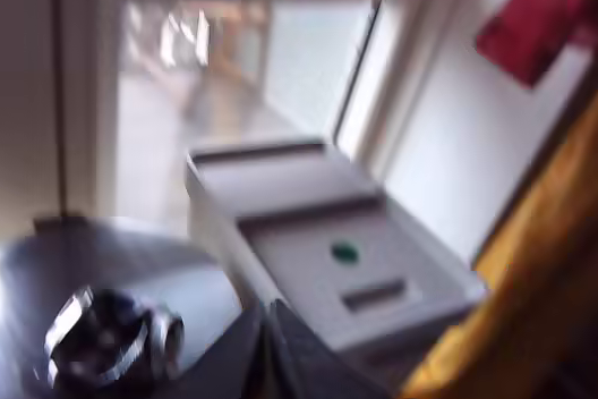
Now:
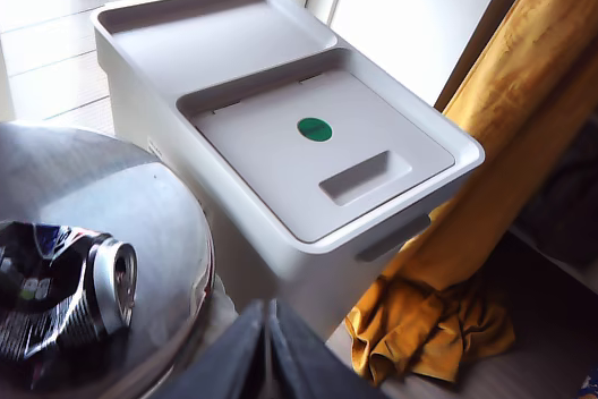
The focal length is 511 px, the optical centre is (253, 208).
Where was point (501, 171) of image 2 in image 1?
[535, 320]
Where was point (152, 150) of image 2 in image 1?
[213, 256]
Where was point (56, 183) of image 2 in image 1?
[137, 270]
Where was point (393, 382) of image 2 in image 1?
out of view
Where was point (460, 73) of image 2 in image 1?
[500, 225]
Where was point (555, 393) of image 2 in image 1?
out of view
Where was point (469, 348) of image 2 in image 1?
out of view
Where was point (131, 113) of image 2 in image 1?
[202, 227]
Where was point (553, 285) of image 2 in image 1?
out of view
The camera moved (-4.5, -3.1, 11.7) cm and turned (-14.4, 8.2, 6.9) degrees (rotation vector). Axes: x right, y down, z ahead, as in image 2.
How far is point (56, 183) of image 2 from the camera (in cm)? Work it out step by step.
In image 1: (137, 270)
Lens distortion: small
Without the rotation = (137, 270) rotated by (14.4, -8.2, -6.9) degrees = (58, 160)
Parallax in y = 160 - 183 = -23 px
Pixels from centre = 160 - 208 = -48 px
Depth = (focal length × move down - pixels from centre × move ahead) / parallax = (511 × (-3.1) - (-48) × 11.7) / (-23) = (-1584.1 - (-561.6)) / (-23) = -1022.5 / (-23) = 44.5 cm
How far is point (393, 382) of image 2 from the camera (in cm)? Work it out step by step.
In image 1: out of view, so can't triangulate
Depth ≈ 102.8 cm
